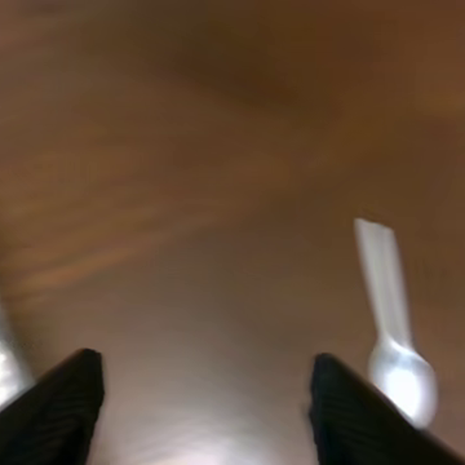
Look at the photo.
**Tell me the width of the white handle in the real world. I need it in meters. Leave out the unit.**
0.031

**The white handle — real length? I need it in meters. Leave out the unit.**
0.104

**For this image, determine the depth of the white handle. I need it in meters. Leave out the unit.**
0.362

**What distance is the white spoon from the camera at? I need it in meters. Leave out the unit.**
0.352

